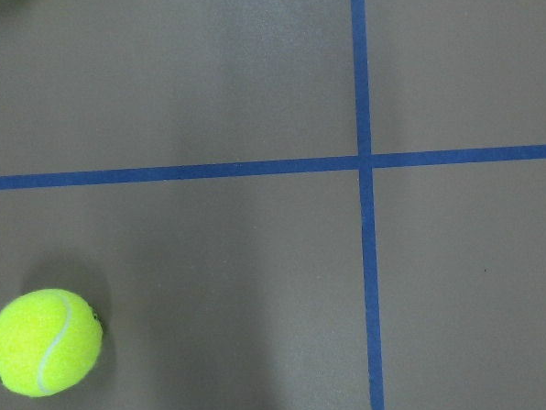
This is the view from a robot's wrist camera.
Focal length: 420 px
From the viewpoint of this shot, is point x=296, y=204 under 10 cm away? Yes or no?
No.
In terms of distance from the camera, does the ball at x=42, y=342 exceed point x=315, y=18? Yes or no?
No.
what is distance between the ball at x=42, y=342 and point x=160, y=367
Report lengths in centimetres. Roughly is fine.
9 cm.
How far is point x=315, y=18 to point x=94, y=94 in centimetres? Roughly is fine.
17 cm.
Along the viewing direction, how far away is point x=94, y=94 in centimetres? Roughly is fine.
32 cm.
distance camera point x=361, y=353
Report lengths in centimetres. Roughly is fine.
32 cm.
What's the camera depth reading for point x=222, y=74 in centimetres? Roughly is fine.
32 cm.
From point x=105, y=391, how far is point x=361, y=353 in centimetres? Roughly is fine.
20 cm.
